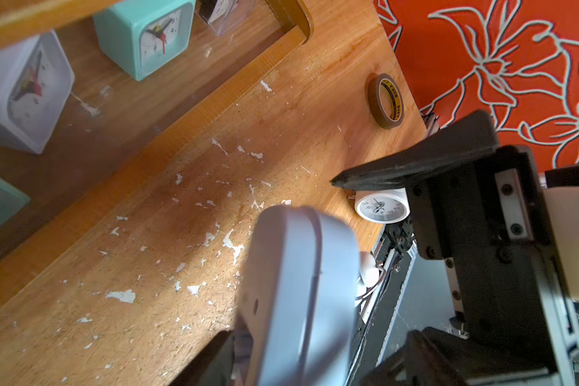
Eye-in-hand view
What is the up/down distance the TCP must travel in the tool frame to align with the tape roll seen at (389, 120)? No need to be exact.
2cm up
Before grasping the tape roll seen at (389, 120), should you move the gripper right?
Yes
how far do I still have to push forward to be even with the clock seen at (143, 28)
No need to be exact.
About 13cm
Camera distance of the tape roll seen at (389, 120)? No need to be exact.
About 46cm
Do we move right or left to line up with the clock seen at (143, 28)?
Left
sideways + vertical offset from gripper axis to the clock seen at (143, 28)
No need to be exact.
11cm left; 11cm up
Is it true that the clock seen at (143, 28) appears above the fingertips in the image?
Yes
